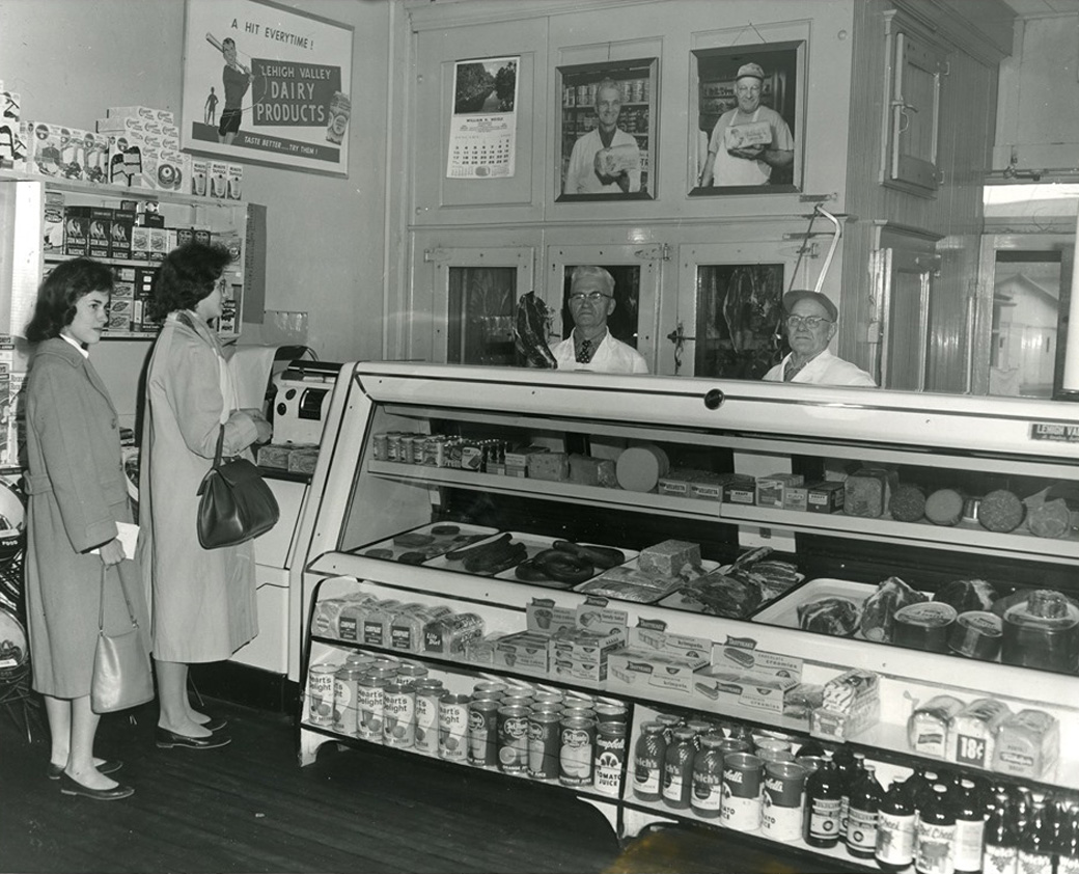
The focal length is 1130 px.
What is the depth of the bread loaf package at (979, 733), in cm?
272.9
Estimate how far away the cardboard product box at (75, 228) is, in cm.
459.8
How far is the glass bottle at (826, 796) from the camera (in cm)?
290.2
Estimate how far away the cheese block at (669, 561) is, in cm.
357.8
